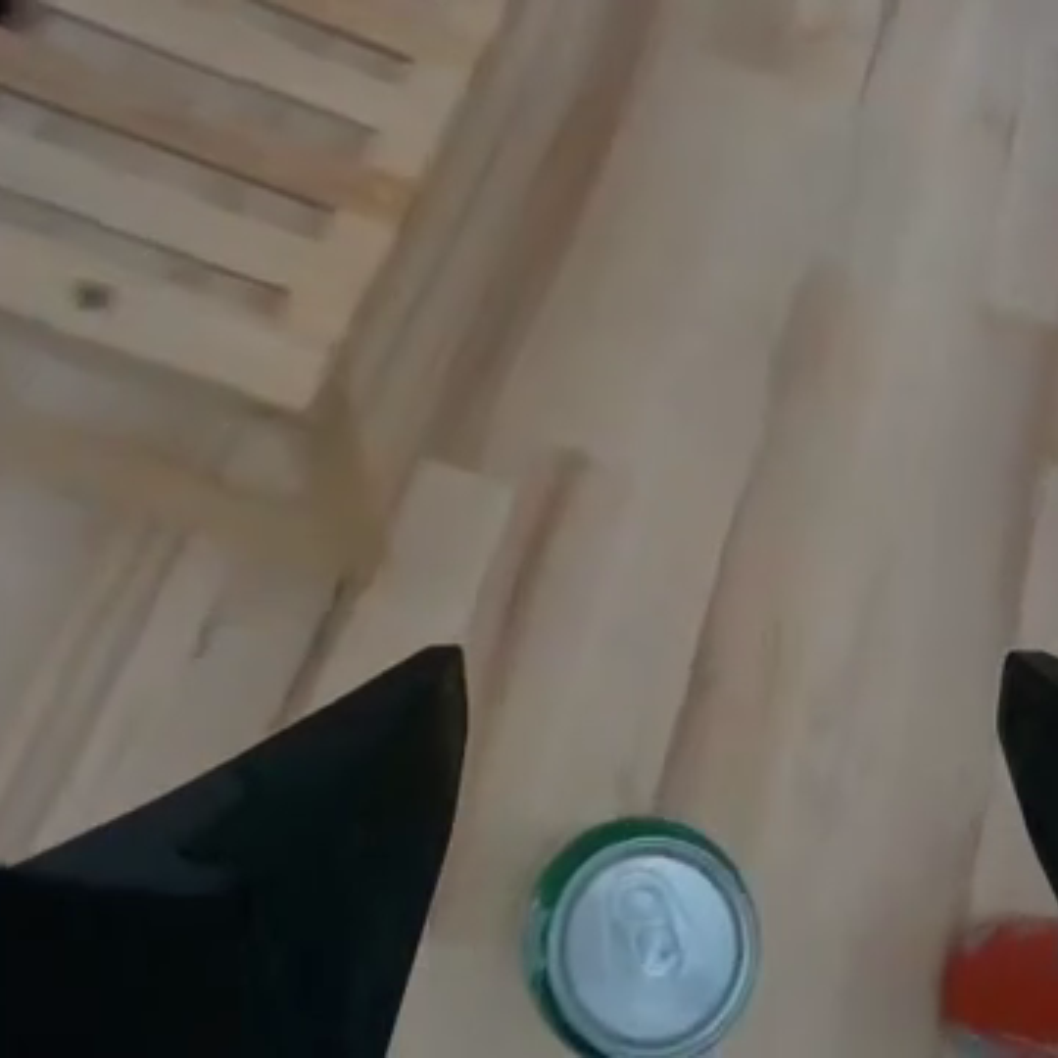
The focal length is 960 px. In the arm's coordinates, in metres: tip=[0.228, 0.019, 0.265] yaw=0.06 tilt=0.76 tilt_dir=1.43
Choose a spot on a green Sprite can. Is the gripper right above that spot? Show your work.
Green Sprite can: pixel (642, 924)
Where the gripper would land: (601, 836)
Offset right in the image ≈ 0.011 m
Offset up in the image ≈ -0.022 m
Image right, in the arm's axes = (cos(yaw), sin(yaw)) = (cos(0.06), sin(0.06)) = (0.998, 0.060)
Image up, in the arm's axes = (-sin(yaw), cos(yaw)) = (-0.060, 0.998)
Move = offset right · image right + offset up · image up = 0.011 · (0.998, 0.060) + (-0.022) · (-0.060, 0.998) = (0.012, -0.021) m
Target = tip + move = (0.228, 0.019) + (0.012, -0.021) = (0.240, -0.002) m
Distance to move = √(0.012² + (-0.021)²) = 0.024 m
Lined up (within 0.02 m)? 0.024 ≥ 0.02, so no
